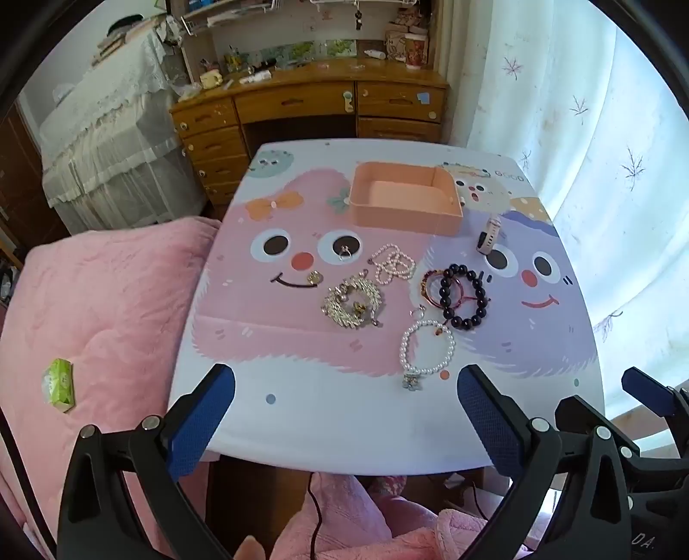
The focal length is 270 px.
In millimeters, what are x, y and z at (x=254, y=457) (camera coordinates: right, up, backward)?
(-106, -197, -260)

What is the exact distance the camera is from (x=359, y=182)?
442 millimetres

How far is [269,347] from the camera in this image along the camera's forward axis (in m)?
0.328

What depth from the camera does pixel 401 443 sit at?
0.262 metres

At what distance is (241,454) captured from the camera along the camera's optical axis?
262 millimetres

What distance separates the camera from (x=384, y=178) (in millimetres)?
466

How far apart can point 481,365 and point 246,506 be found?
38.84 inches

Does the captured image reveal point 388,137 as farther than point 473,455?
Yes

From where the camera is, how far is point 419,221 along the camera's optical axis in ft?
1.266

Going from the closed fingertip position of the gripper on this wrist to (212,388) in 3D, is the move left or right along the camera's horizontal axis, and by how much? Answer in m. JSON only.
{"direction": "left", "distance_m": 0.048}

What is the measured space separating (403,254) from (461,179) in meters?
0.260

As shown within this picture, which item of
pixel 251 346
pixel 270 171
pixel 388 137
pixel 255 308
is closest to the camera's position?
pixel 251 346

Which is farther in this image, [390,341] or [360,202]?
[360,202]

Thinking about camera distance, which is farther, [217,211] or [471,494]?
[217,211]

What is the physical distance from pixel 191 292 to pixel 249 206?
11.15 inches

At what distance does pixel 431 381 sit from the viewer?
0.296m

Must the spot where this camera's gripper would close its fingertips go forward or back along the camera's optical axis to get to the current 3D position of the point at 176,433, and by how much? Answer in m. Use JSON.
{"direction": "back", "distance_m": 0.070}

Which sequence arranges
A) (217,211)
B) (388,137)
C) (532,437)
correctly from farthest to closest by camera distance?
(217,211) > (388,137) > (532,437)

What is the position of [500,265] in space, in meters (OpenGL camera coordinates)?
(0.253, 0.044, -0.371)

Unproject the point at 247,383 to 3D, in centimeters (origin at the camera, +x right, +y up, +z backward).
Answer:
(-12.1, -11.5, -30.6)

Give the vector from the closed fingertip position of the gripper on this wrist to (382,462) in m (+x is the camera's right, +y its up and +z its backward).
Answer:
(0.045, -0.158, -0.123)

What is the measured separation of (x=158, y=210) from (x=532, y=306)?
168.1 cm

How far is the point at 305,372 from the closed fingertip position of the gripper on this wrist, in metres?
0.196

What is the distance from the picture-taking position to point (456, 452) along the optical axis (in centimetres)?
25.0

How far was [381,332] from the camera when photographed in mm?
330

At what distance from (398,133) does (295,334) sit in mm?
949

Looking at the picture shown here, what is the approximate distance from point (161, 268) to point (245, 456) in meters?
0.541
